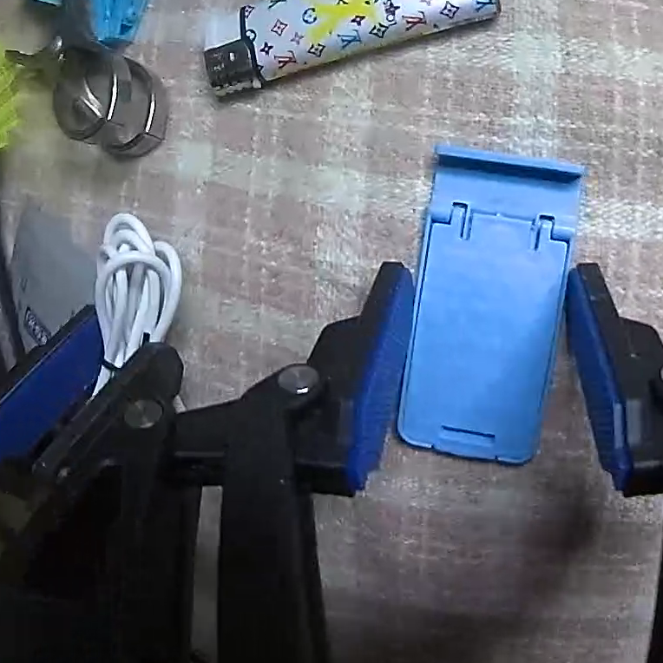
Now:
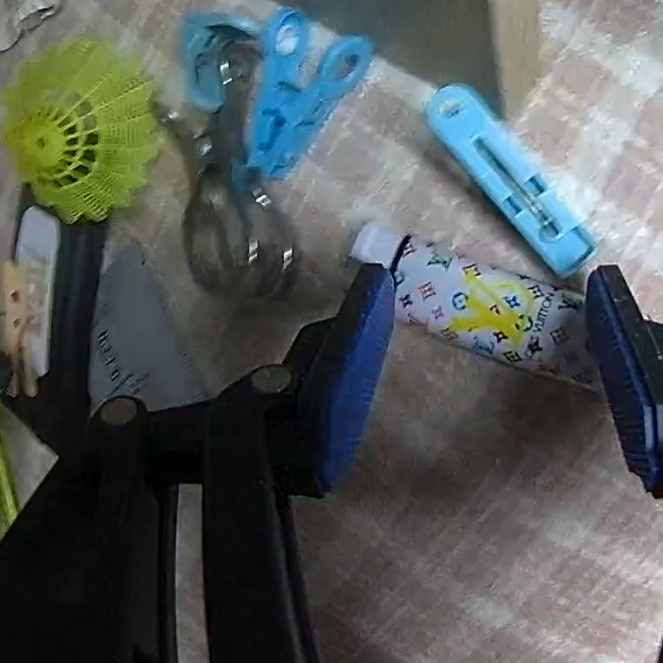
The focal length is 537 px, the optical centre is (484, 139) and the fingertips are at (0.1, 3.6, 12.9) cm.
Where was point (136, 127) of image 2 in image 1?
out of view
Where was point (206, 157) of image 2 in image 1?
[61, 47]
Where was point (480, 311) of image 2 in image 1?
[330, 11]
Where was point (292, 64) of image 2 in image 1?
out of view
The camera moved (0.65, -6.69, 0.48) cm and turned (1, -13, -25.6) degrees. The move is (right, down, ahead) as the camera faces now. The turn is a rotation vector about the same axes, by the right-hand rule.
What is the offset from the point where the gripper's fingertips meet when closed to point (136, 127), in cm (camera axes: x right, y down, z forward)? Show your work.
In image 1: out of view, so can't triangulate
Depth by eye ≈ 14.1 cm
Right of the camera ≈ -10.8 cm
Down from the camera ≈ -0.4 cm
From the fingertips = (right, down, depth) - fingertips = (-10.8, -0.4, 14.1) - (0.1, 3.6, 12.9) = (-10.9, -4.0, 1.2) cm
If I closed now, would that point be between the fingertips? no
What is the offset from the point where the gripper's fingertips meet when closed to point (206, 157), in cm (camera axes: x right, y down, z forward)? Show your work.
In image 1: (61, 47)
Lens distortion: too large to triangulate
Depth by eye ≈ 14.0 cm
Right of the camera ≈ -8.0 cm
Down from the camera ≈ 0.5 cm
From the fingertips = (right, down, depth) - fingertips = (-8.0, 0.5, 14.0) - (0.1, 3.6, 12.9) = (-8.1, -3.1, 1.1) cm
If I closed now, would that point be between the fingertips? no
